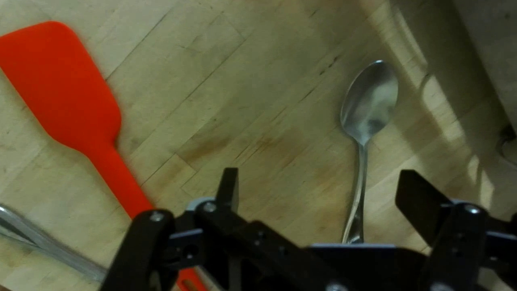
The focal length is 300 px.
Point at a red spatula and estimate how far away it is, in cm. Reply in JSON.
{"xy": [72, 89], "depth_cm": 20.3}
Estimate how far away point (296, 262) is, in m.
0.08
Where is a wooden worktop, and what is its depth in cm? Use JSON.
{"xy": [258, 81], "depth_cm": 21.6}
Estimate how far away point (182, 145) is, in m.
0.23
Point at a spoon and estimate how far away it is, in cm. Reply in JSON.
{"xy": [365, 121], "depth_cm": 22.3}
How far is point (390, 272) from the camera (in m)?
0.09
